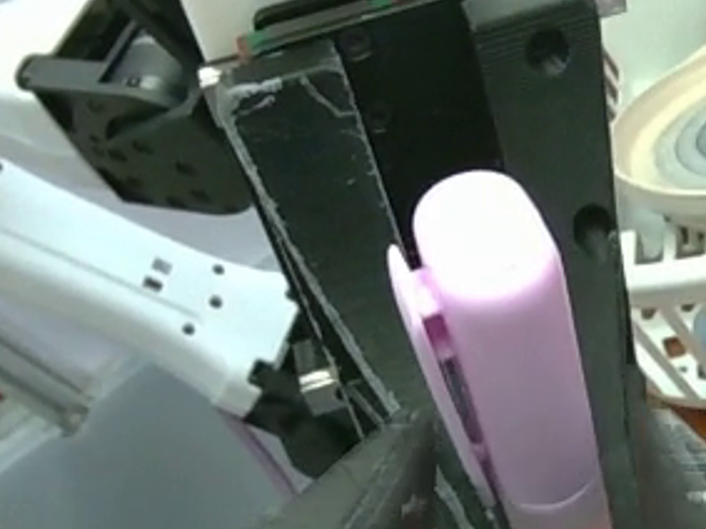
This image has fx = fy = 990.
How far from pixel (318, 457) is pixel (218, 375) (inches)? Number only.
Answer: 2.5
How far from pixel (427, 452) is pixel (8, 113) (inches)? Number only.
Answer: 10.0
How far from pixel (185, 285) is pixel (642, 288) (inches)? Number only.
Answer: 8.8
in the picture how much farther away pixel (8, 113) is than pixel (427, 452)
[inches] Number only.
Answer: 8.4
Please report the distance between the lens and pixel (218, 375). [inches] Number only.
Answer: 19.2
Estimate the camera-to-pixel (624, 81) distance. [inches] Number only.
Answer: 25.3
